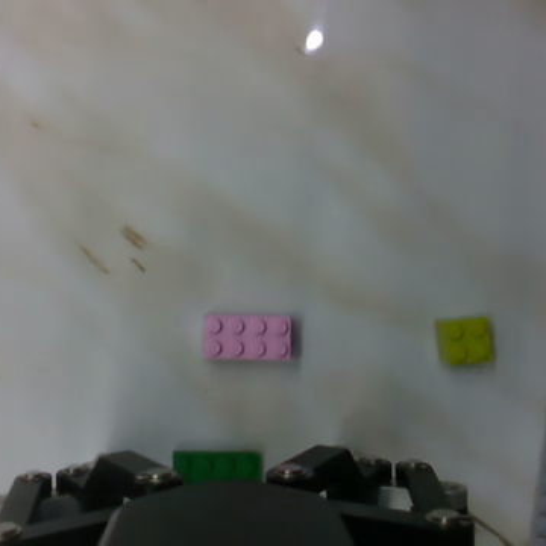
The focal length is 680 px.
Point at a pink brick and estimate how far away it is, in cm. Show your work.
Position in the image: (251, 337)
Opposite edges: (203, 337), (293, 337)
Span in pixels = 293 - 203 = 90 px
Real span ≈ 3.3 cm
Depth = focal length × real span / span in pixels = 680 × 3.3 / 90 = 24.9 cm
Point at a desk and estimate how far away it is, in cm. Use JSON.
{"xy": [50, 228], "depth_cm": 25.8}
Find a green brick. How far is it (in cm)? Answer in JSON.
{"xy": [216, 466], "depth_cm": 25.3}
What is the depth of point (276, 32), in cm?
26.1
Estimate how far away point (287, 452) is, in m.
0.256
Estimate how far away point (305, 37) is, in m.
0.261
